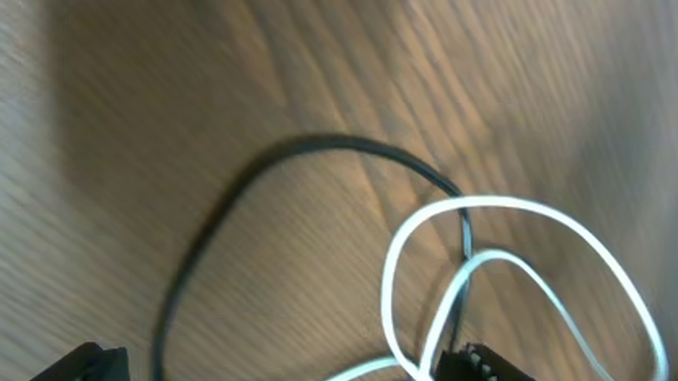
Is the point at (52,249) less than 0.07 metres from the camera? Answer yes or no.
no
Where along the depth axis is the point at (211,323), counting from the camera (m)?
0.204 metres
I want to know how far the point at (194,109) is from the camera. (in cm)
17.7 centimetres
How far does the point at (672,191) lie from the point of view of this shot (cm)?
37.8 centimetres
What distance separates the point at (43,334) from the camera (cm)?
16.8 centimetres
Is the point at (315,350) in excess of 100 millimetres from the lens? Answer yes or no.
yes
